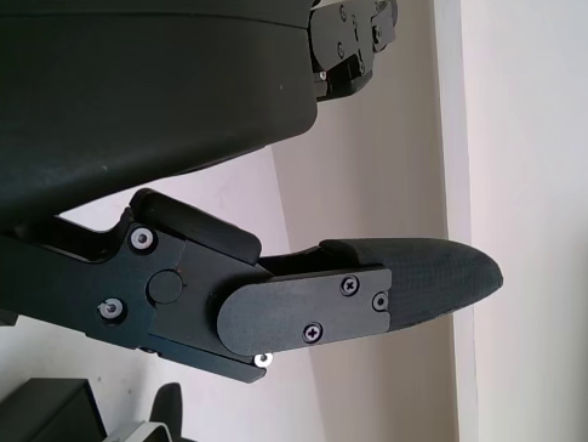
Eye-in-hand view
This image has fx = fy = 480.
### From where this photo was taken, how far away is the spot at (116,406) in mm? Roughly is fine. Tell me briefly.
That's 286 mm.

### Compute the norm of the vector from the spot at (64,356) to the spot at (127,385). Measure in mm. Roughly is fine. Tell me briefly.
Around 63 mm, point to point.

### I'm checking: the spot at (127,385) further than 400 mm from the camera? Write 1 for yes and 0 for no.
0

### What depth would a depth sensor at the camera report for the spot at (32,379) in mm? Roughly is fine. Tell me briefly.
Approximately 220 mm.

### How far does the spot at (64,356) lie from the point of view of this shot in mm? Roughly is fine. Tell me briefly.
The depth is 249 mm.

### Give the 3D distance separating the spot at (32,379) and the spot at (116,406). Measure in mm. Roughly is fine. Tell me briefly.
Somewhere around 79 mm.

